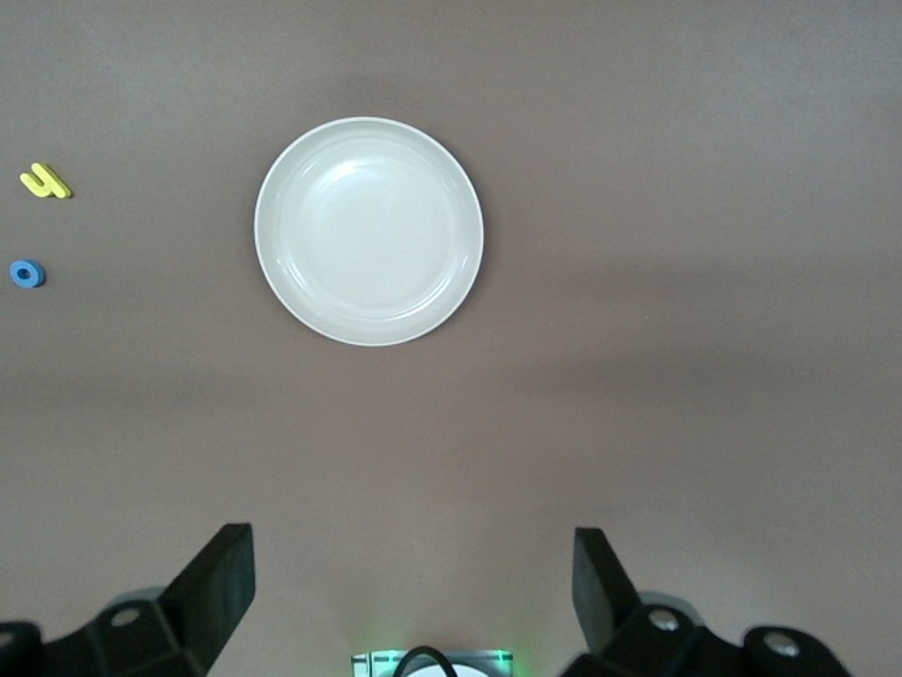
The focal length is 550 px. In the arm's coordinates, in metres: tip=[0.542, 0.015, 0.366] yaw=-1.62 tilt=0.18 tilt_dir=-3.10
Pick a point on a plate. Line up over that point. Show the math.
Plate: at (368, 222)
Spot straight below the gripper: (432, 291)
Error right in the image ~ -0.056 m
Error up in the image ~ 0.063 m
Image right, in the arm's axes = (cos(yaw), sin(yaw)) = (cos(-1.62), sin(-1.62)) = (-0.049, -0.999)
Image up, in the arm's axes = (-sin(yaw), cos(yaw)) = (0.999, -0.049)
Move = error right * image right + error up * image up = -0.056 * (-0.049, -0.999) + 0.063 * (0.999, -0.049) = (0.066, 0.053) m
New position = tip + move = (0.542, 0.015) + (0.066, 0.053) = (0.608, 0.068) m
Distance to move = sqrt(0.066**2 + 0.053**2) = 0.085 m
Lined up already (within 0.02 m)? 0.085 >= 0.02, so no
